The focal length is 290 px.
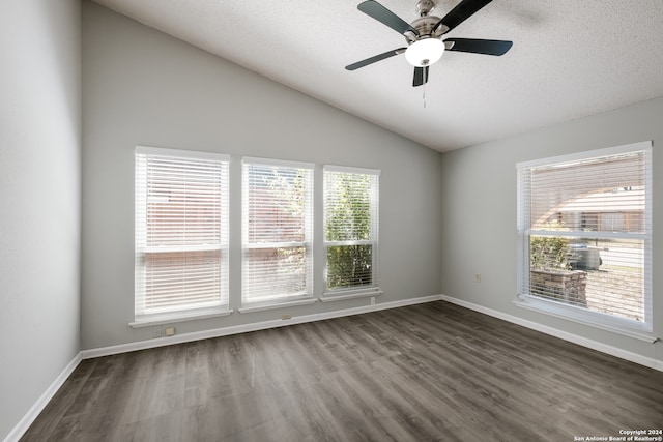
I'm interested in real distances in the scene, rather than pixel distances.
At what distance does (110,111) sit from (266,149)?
1.67 m

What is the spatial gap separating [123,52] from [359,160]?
3.12 meters

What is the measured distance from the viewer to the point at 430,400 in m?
2.30

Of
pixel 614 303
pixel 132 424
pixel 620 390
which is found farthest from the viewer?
pixel 614 303

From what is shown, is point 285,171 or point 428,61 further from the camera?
point 285,171

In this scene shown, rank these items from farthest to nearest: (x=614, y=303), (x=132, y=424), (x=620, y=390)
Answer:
(x=614, y=303)
(x=620, y=390)
(x=132, y=424)

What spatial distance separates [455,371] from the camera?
9.00 ft

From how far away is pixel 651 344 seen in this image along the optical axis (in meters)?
2.81

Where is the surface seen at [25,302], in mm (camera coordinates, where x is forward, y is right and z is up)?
(1979, -2099, -561)

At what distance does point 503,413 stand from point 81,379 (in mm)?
3531

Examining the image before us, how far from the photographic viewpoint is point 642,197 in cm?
291

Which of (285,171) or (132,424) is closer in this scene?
(132,424)

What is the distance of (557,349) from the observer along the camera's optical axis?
3.20 metres

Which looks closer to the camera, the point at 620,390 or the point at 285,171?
the point at 620,390

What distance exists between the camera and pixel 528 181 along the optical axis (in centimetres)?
391

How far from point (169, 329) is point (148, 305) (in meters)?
0.35

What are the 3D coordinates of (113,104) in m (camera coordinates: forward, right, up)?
(3.05, -2.31, 1.24)

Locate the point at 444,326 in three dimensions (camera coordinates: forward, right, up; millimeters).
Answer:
(3883, 1526, -1422)

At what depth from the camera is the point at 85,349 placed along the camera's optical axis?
2.96m

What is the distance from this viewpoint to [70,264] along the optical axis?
2.70 m

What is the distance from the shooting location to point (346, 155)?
4.34 m

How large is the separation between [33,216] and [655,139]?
5.40 metres

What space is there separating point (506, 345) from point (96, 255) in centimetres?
458
